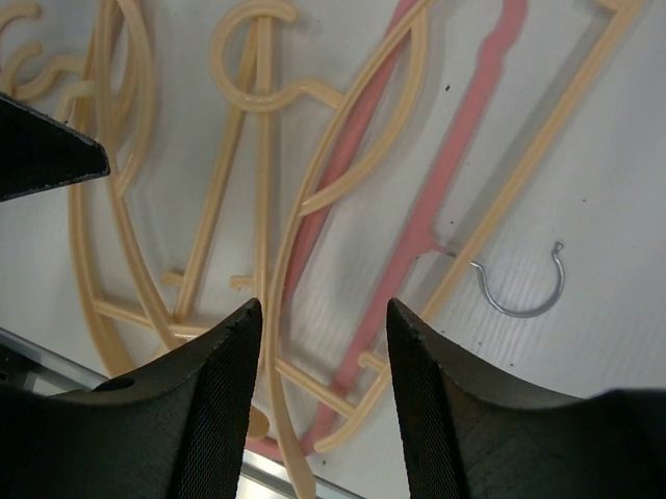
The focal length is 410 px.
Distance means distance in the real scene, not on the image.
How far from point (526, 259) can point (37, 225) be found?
1.084ft

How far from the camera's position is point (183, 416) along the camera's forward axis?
2.71 inches

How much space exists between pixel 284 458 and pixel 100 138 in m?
0.232

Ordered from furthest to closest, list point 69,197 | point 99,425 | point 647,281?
point 69,197 → point 647,281 → point 99,425

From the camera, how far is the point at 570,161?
238 millimetres

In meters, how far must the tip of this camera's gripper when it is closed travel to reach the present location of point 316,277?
0.113

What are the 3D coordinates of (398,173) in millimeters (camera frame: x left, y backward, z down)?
(-40, -251, -49)

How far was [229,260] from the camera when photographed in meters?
0.269

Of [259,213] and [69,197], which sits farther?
[69,197]

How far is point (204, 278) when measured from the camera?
10.71 inches

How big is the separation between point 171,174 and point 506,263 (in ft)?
0.731

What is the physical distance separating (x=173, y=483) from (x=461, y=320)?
0.211m

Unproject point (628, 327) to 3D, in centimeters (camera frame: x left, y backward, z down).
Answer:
(-17.4, -23.8, 4.4)

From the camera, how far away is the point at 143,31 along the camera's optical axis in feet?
0.806

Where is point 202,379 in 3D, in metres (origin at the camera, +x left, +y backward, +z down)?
(0.026, -0.081, 0.026)

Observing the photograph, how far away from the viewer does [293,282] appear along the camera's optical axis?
26.1 cm

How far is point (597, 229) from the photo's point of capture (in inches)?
9.36

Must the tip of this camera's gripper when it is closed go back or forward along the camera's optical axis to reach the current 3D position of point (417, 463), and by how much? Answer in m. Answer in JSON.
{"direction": "back", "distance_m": 0.051}

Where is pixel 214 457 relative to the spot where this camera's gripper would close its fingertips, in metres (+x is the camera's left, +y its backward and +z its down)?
(0.022, 0.063, 0.024)

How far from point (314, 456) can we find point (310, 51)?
263 mm

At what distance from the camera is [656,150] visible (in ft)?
0.759

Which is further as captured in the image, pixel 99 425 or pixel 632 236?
pixel 632 236

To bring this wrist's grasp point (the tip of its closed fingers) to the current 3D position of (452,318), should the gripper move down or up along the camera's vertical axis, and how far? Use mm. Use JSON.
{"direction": "down", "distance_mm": 21}

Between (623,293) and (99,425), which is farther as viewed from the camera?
(623,293)

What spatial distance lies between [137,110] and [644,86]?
312mm

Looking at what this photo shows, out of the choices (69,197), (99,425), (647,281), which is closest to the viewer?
(99,425)

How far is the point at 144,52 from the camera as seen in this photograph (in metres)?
0.245
